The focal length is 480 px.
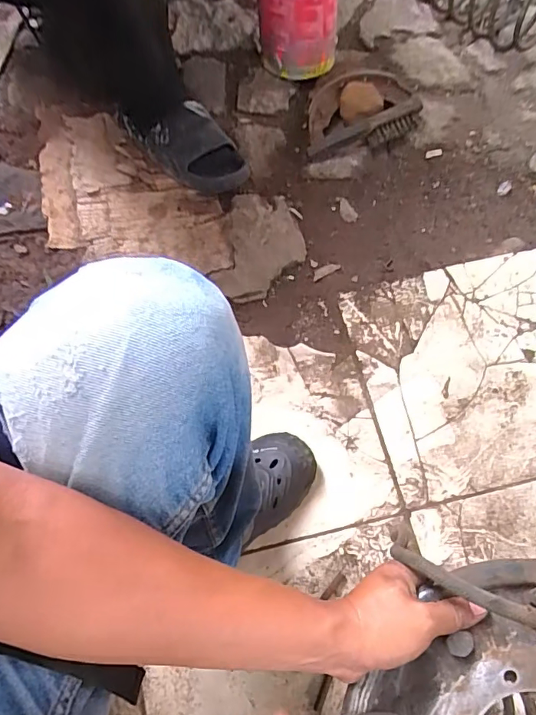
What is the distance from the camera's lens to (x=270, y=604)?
0.28m

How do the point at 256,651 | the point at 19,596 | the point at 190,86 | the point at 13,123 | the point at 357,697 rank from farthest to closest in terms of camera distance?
the point at 190,86
the point at 13,123
the point at 357,697
the point at 256,651
the point at 19,596

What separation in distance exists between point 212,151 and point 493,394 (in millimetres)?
618

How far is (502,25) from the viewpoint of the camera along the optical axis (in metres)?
1.11

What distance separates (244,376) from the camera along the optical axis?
0.36 metres

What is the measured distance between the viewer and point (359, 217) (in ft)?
3.14

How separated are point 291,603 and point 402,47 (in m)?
1.14

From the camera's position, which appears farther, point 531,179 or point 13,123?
point 13,123

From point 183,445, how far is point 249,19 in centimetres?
115.7

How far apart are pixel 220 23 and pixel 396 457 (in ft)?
3.23

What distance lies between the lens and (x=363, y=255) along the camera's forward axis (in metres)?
0.90

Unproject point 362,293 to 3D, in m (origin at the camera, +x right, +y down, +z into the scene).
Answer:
(0.168, -0.097, 0.866)

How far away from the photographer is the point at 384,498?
2.209 feet

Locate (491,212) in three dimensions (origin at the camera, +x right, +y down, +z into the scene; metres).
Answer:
(0.414, -0.248, 0.928)

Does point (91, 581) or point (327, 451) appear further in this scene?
point (327, 451)

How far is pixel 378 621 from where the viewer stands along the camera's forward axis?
29.4 cm

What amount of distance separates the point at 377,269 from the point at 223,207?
0.30 m

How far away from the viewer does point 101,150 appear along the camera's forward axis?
1011mm

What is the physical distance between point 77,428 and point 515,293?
78.5 cm

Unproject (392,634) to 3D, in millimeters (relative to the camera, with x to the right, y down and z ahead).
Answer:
(84, 187, 287)

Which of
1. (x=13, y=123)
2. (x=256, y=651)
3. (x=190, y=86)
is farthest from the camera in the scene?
(x=190, y=86)

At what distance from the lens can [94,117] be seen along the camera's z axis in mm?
1041

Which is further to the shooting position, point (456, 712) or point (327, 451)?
point (327, 451)
